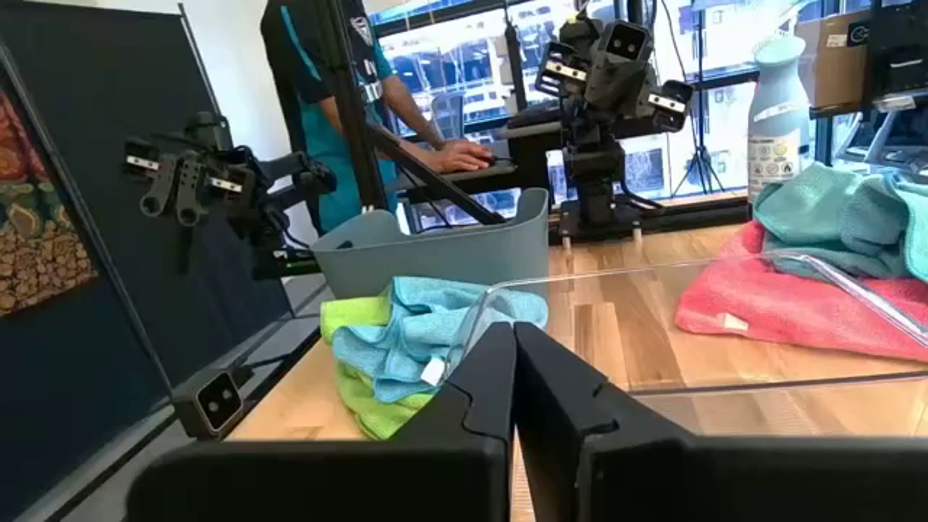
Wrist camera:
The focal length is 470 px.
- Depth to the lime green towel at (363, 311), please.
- 495 mm
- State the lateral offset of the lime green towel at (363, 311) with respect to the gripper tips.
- left by 127 mm
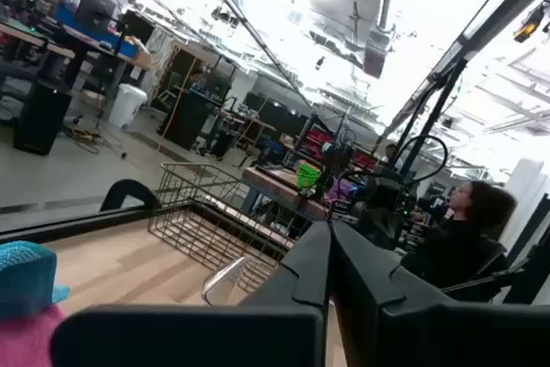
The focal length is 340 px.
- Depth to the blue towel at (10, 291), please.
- 260 mm
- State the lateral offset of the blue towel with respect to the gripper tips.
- left by 235 mm
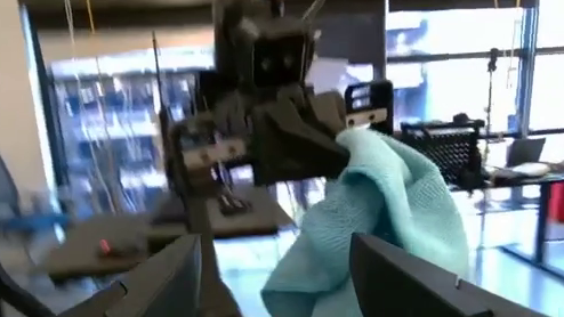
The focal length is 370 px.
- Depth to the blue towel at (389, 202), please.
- 171 mm
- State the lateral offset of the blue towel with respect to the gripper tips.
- right by 56 mm
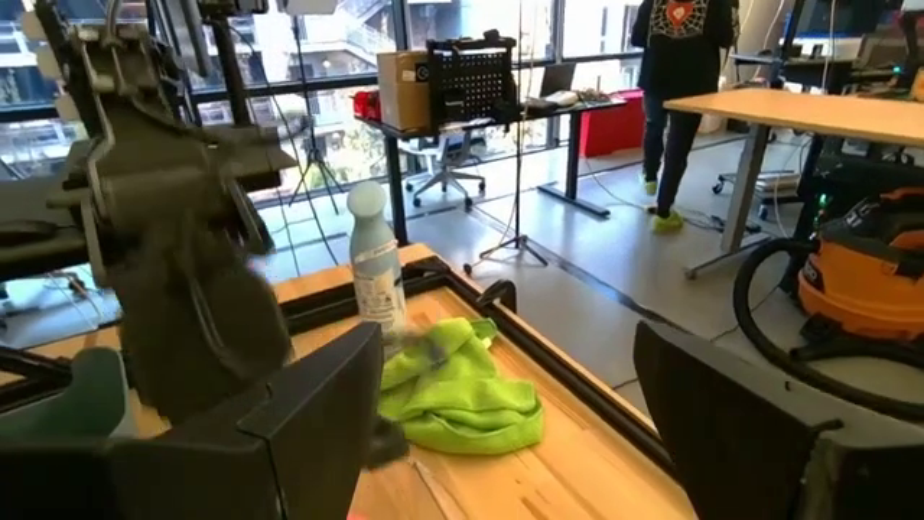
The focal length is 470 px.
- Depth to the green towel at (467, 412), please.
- 511 mm
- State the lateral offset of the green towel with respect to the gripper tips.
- left by 16 mm
